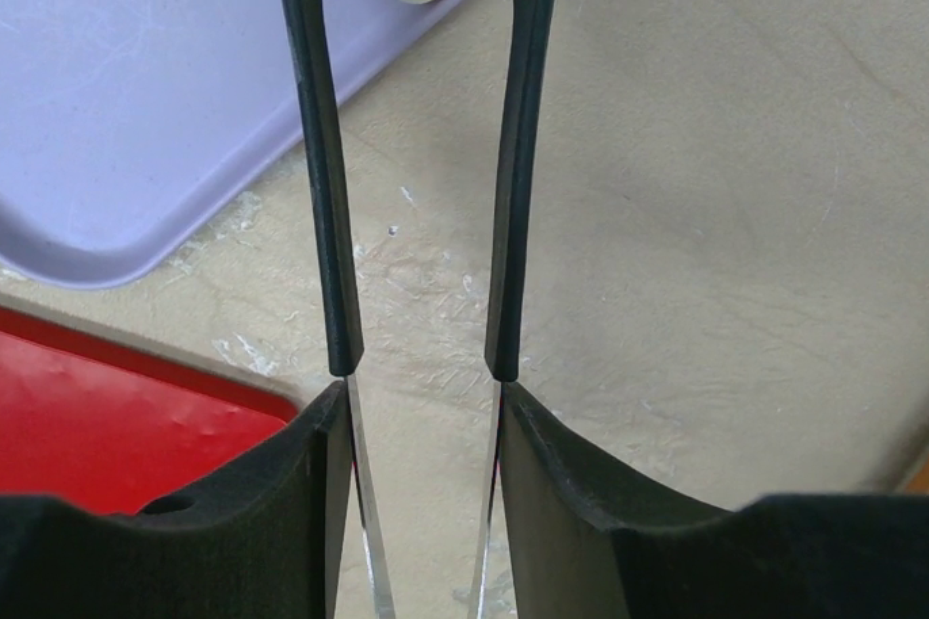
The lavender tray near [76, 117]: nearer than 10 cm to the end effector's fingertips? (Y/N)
N

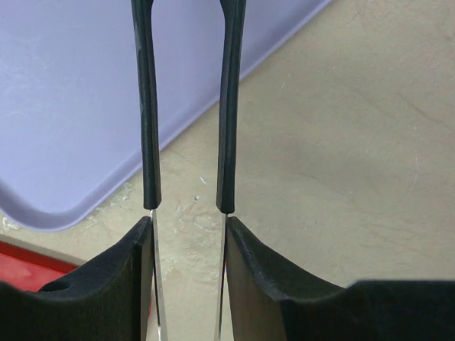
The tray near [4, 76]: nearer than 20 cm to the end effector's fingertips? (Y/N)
Y

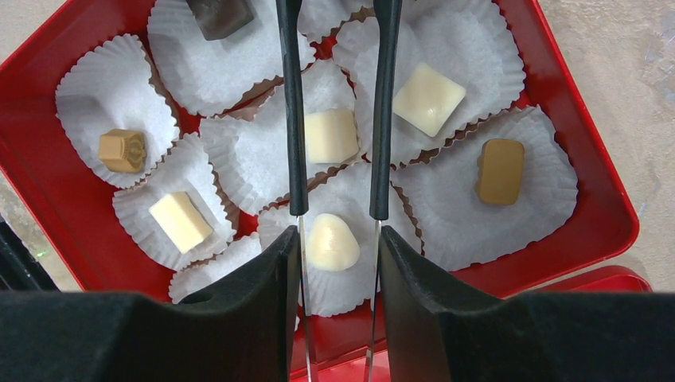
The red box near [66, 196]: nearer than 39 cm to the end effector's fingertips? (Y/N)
Y

